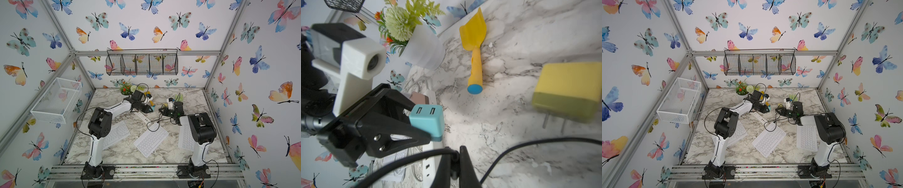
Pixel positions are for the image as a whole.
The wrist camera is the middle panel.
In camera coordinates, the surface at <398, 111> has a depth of 16 centimetres.
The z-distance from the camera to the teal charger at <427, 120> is 11 centimetres.
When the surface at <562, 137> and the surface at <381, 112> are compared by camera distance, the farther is the surface at <381, 112>.
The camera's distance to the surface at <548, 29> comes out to 14 centimetres.
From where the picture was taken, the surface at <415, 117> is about 12 centimetres away.
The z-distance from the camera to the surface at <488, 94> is 18 centimetres.
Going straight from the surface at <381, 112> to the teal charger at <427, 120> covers 7 centimetres.
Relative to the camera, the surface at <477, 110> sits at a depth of 19 centimetres.
